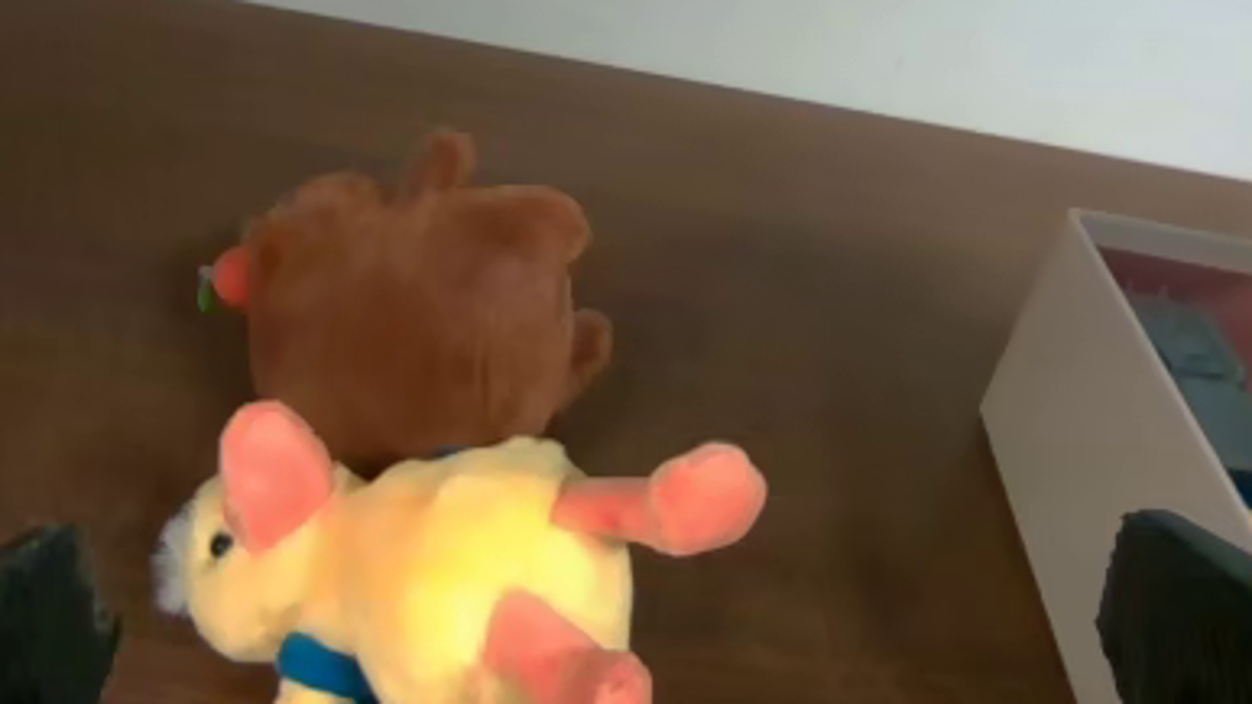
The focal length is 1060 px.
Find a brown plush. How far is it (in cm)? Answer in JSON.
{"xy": [429, 348], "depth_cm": 28.9}
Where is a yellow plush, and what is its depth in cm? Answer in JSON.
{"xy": [429, 588], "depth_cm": 21.9}
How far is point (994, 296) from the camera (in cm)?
47.6
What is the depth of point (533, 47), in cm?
62.6
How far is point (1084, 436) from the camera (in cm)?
31.6
